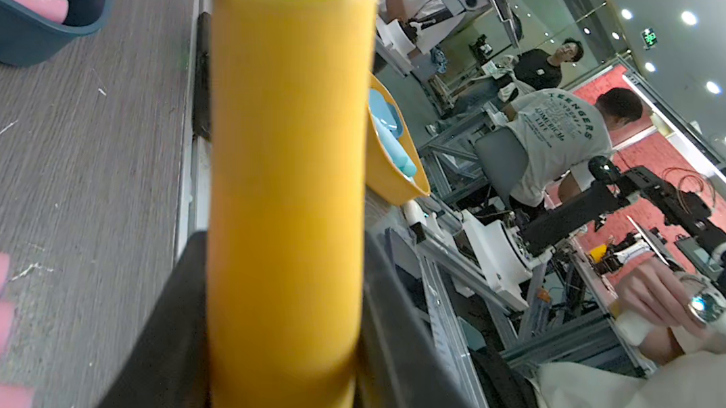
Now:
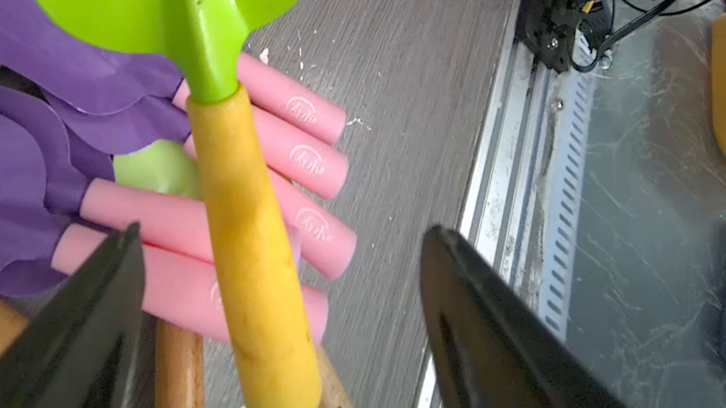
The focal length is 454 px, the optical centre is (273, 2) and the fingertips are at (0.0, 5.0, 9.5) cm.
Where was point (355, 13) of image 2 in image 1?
[18, 148]
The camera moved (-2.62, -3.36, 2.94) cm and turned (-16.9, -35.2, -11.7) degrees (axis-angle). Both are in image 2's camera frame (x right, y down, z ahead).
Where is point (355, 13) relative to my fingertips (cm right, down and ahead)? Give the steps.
Same point in image 1: (18, 148)
Lens distortion: small
With the camera's turn undone = (18, 148) rotated by (16.9, 35.2, 11.7) degrees = (316, -22)
Shift in x = 316 - 355 = -39 px
Pixels from centre = 316 - 273 = 43 px
Depth = (focal length * move right - pixels from centre * move ahead) / shift = (454 * (-2.62) - 43 * 2.94) / (-39) = (-1189.48 - 126.42) / (-39) = -1315.9 / (-39) = 33.7 cm
Right of the camera ~ 6.2 cm
Down from the camera ~ 0.7 cm
From the fingertips = (right, down, depth) - fingertips = (6.2, 0.7, 33.7) - (0.0, 5.0, 9.5) = (6.2, -4.3, 24.2) cm
Between the fingers? no
